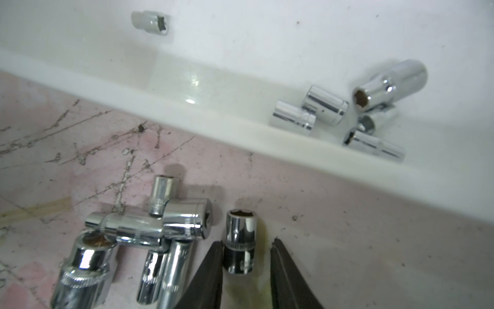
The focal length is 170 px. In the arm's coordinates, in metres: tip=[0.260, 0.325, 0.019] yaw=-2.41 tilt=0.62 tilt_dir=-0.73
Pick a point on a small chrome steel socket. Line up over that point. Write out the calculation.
Small chrome steel socket: pixel (240, 230)
Going straight down, the gripper lands at: (245, 250)
Error right in the picture ≈ -0.001 m
Error up in the picture ≈ 0.012 m
Picture right, in the arm's axes = (cos(yaw), sin(yaw)) = (cos(-2.41), sin(-2.41)) = (-0.744, -0.668)
Picture up, in the arm's axes = (-sin(yaw), cos(yaw)) = (0.668, -0.744)
Move = error right × picture right + error up × picture up = -0.001 × (-0.744, -0.668) + 0.012 × (0.668, -0.744) = (0.009, -0.008) m
Goal = tip + move = (0.260, 0.325) + (0.009, -0.008) = (0.269, 0.317) m
Distance to move = √(0.009² + (-0.008)²) = 0.012 m
Lined up to begin with (within 0.02 m)? 0.012 < 0.02, so yes
